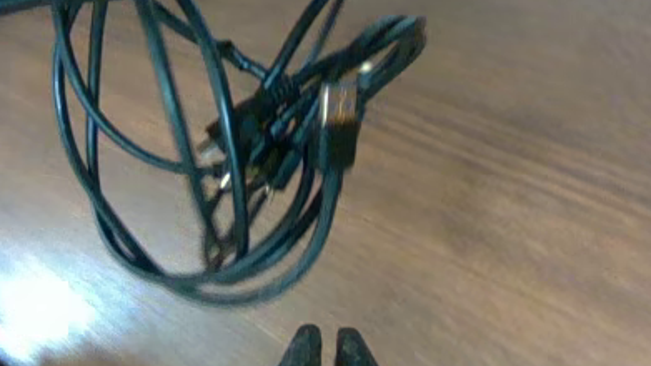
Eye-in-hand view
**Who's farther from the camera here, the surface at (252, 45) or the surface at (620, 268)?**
the surface at (252, 45)

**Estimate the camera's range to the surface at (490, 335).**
about 34 cm

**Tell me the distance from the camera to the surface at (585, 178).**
about 35 cm

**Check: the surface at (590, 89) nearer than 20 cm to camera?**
nope

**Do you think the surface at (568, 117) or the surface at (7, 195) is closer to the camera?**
the surface at (568, 117)

